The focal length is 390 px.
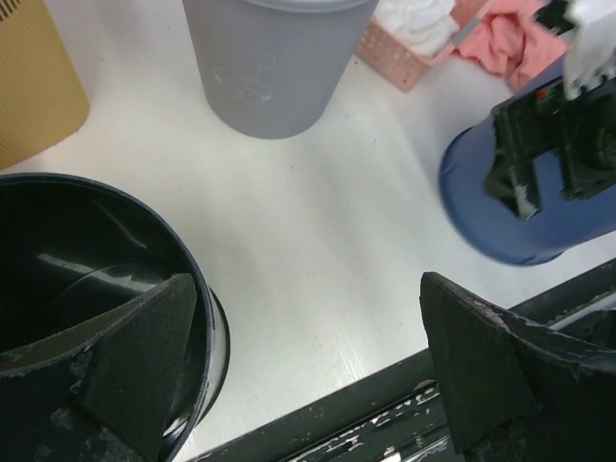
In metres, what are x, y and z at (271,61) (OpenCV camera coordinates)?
(-0.037, -0.175, 0.404)

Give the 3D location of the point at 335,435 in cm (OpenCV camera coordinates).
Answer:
(3.3, 25.2, 47.8)

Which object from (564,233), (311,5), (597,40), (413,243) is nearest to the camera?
(597,40)

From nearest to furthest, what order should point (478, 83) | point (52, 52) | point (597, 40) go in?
point (597, 40) → point (52, 52) → point (478, 83)

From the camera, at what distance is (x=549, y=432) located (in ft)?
0.225

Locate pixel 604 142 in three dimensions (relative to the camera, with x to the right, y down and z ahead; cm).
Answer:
(20.9, -6.3, 27.1)

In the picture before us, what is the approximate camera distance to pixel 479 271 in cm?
57.4

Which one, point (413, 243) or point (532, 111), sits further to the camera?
point (413, 243)

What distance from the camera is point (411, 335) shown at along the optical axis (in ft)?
1.735

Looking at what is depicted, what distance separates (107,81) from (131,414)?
58.6 cm

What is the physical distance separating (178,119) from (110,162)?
111 millimetres

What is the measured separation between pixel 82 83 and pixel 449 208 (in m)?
0.562

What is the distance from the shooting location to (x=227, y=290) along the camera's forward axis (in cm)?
50.4

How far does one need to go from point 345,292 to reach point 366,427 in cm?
16.9

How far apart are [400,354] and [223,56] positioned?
1.391 ft

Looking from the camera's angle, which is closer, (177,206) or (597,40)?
(597,40)

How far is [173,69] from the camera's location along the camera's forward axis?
23.03 inches

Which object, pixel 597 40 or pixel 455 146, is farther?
pixel 455 146

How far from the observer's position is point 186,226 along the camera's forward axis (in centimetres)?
51.9

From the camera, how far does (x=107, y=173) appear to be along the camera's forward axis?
20.57 inches

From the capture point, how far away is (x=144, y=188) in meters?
0.525

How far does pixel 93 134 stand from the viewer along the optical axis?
53.5cm

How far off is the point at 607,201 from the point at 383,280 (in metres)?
0.276
